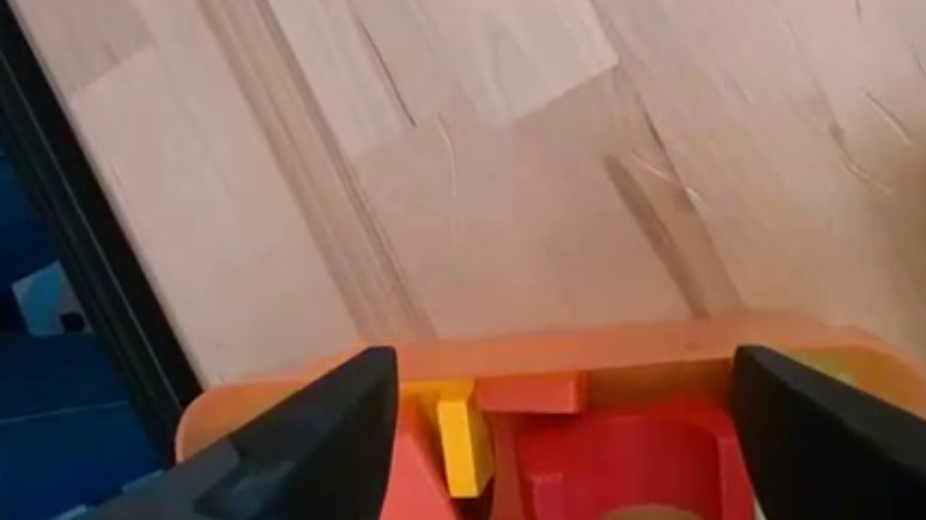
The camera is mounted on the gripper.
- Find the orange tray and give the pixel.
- (533, 366)
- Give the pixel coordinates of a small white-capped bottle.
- no small white-capped bottle visible
